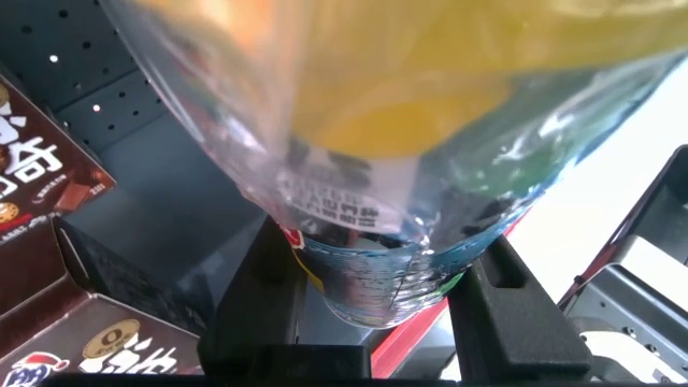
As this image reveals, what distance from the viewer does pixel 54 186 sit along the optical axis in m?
0.253

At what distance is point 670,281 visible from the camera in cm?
35.5

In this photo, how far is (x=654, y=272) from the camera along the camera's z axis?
0.360 metres

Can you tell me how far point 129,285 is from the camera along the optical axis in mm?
140

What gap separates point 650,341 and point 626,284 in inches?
2.21

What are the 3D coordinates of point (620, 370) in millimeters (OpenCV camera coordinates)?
(267, 164, 335)

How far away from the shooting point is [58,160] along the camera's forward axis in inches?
9.64

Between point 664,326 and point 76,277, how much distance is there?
474mm

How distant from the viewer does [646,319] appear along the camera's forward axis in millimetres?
352

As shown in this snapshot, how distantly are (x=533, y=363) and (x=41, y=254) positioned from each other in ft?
0.463

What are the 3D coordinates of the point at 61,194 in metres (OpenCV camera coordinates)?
(-0.210, -0.004, 0.261)

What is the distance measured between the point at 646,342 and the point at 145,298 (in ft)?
1.468

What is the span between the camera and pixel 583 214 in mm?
439

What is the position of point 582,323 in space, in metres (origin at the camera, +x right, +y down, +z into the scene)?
(0.254, 0.131, 0.370)

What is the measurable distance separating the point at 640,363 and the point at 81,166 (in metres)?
0.525

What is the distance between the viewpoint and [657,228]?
1.278 feet

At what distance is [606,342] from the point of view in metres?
0.352

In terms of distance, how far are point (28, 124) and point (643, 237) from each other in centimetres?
56.2
